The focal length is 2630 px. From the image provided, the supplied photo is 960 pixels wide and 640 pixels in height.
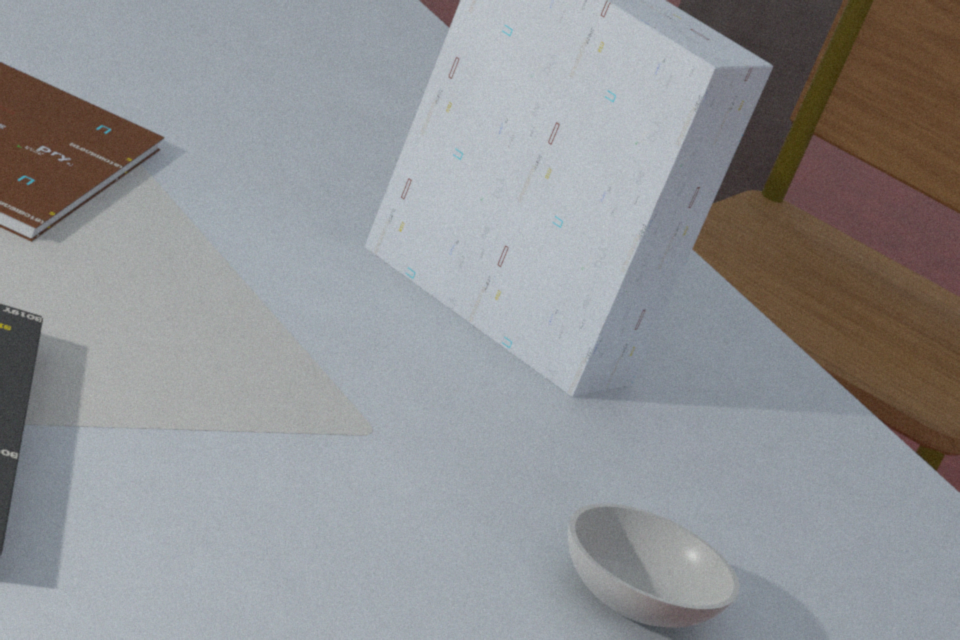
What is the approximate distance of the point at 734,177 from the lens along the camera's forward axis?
13.245 feet

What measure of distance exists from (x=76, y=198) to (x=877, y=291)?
1690mm

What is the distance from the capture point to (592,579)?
49.76 inches

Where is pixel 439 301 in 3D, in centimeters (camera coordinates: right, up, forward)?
(-2.4, 1.1, 154.5)

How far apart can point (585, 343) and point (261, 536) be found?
1.048 feet

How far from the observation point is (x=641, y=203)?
1451mm

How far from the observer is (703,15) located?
12.814 ft

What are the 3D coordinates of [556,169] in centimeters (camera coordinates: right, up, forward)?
(4.3, 8.5, 148.4)

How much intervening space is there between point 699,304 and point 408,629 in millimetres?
554

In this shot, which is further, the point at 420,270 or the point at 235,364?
the point at 420,270

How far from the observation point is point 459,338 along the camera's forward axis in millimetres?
1509

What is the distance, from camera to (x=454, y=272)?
153.6 centimetres

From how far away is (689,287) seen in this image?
1720 millimetres

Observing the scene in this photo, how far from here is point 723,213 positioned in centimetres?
305.3

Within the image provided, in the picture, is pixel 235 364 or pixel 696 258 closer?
pixel 235 364

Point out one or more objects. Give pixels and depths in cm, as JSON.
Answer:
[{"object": "bowl", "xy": [649, 566], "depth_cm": 132.5}]

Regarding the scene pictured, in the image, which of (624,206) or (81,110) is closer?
(624,206)

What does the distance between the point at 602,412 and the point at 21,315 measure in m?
0.359
